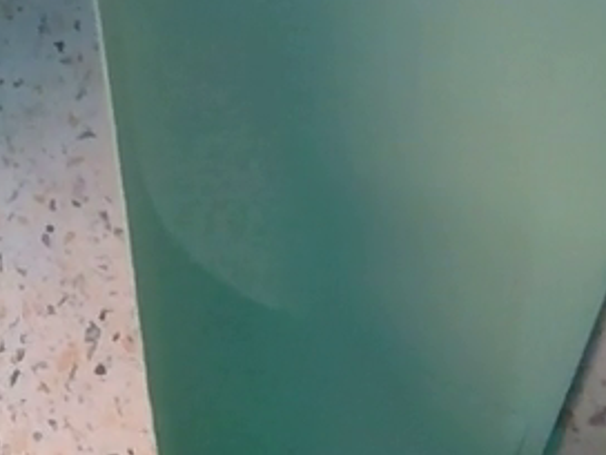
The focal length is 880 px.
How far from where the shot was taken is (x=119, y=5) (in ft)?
0.501

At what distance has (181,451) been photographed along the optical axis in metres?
0.124

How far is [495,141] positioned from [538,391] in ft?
0.102

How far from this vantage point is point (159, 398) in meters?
0.128

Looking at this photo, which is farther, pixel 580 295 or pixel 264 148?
pixel 264 148

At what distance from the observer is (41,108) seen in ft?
0.511

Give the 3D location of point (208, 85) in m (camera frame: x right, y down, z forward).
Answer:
(-0.015, -0.022, 0.139)

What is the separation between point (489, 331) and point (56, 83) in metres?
0.090

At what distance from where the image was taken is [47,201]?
149 millimetres

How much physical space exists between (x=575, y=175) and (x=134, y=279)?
0.066 metres

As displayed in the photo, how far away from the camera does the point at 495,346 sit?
0.350ft

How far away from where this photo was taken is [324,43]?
130 millimetres

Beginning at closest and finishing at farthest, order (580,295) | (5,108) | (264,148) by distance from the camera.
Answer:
(580,295) → (264,148) → (5,108)

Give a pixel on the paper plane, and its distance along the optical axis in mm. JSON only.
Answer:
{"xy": [397, 170], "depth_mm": 119}

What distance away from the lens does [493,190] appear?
0.366ft

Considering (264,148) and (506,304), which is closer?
(506,304)

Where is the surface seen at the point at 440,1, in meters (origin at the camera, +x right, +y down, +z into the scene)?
(0.017, -0.029, 0.122)

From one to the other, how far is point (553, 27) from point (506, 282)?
3.1cm
